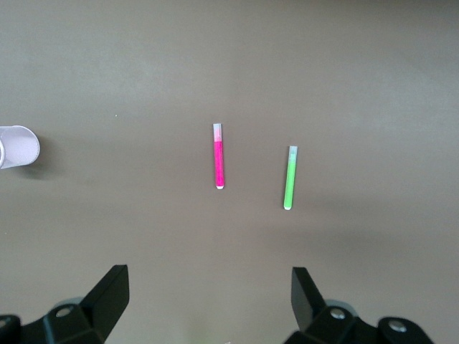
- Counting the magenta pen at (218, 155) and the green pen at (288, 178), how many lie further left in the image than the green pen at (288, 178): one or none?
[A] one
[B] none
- A
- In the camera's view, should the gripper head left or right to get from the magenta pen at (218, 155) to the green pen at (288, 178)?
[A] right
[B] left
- A
